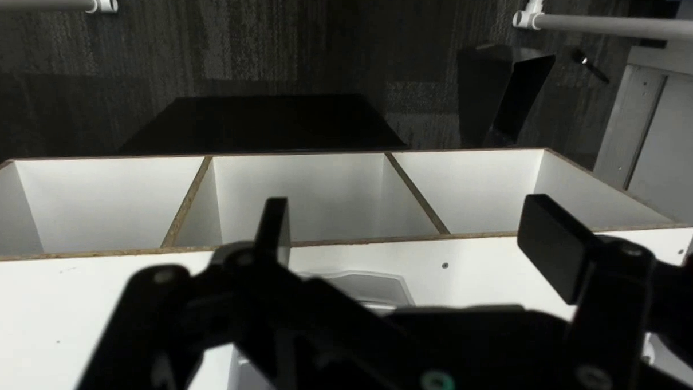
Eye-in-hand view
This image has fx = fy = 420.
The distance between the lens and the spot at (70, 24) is forty inches.
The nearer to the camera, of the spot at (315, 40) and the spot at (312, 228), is the spot at (312, 228).
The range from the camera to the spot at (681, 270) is four inches.
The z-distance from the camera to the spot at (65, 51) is forty-one inches.
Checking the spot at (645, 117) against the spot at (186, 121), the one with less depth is the spot at (186, 121).
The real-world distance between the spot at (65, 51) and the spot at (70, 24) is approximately three inches.
